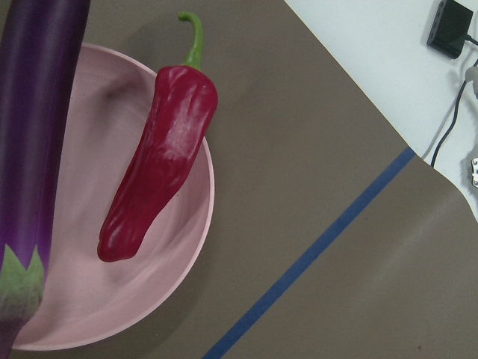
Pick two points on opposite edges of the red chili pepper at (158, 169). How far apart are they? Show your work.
Physical size ≈ 15.2 cm
Edges: (126, 259), (202, 48)
Size in pixels = √((202 − 126)² + (259 − 48)²) = 224 px
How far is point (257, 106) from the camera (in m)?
0.287
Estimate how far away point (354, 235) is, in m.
0.288
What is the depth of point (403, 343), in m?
0.285
